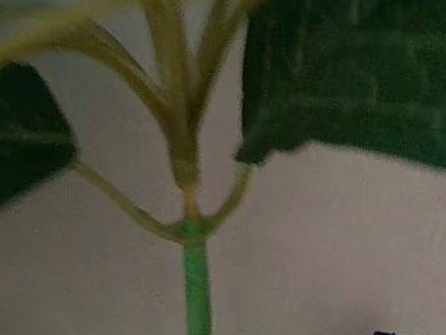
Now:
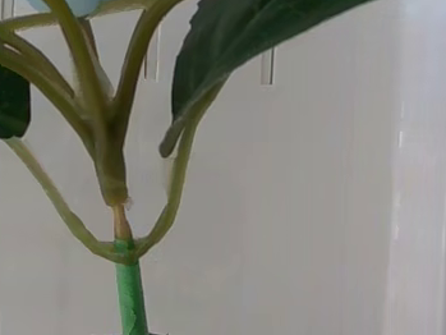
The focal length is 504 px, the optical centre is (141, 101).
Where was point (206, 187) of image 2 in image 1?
out of view
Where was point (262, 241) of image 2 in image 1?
out of view
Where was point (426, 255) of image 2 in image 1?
out of view
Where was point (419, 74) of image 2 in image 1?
out of view
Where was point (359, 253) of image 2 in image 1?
out of view
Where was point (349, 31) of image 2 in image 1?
out of view
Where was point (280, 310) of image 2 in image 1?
out of view
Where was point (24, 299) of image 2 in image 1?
out of view
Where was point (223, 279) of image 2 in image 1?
out of view
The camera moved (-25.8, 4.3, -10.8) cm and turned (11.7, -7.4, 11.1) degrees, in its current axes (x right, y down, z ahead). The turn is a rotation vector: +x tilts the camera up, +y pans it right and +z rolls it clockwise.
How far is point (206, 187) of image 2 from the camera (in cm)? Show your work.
Match in image 1: out of view, so can't triangulate
Depth by eye ≈ 20.6 cm
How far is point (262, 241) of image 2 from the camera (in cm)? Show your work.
Match in image 1: out of view, so can't triangulate
Depth by eye ≈ 20.5 cm
